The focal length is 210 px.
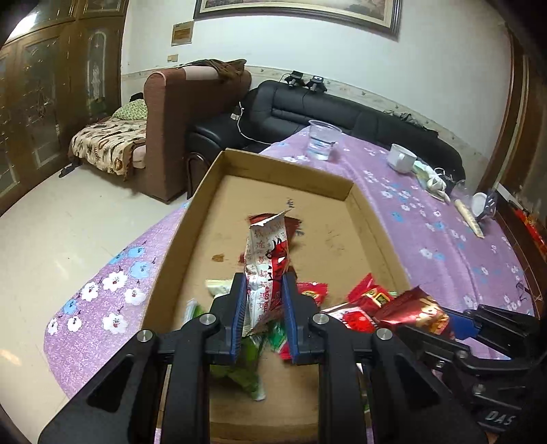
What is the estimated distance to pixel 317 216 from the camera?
266 millimetres

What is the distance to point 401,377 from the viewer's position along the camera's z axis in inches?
1.82

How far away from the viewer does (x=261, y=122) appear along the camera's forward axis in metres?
1.421

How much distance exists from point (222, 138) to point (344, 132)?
85.4 cm

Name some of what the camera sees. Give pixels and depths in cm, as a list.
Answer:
- brown armchair (191, 113): 115.6 cm
- white mug (402, 161): 47.1 cm
- dark red packet (410, 309): 10.1 cm
- cardboard box (287, 171): 29.5 cm
- plastic cup (323, 140): 41.8 cm

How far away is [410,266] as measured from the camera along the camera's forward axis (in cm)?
22.7

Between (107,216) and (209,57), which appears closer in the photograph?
(107,216)

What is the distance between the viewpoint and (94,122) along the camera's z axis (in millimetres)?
1813

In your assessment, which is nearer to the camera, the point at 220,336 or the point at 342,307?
the point at 220,336

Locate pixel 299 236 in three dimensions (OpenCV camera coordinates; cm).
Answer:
(3.9, 1.4, 22.8)

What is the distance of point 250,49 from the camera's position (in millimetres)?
1423

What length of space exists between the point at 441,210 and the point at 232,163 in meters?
0.490

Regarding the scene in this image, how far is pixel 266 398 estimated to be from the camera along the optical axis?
0.339ft

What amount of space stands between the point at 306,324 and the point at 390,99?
1.868 metres

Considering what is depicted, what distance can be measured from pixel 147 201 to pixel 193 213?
145.4cm

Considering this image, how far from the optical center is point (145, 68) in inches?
72.75

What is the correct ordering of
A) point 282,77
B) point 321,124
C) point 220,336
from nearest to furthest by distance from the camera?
point 220,336 → point 321,124 → point 282,77

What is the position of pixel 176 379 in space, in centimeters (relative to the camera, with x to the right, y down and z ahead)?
(-2.6, 4.7, 4.6)
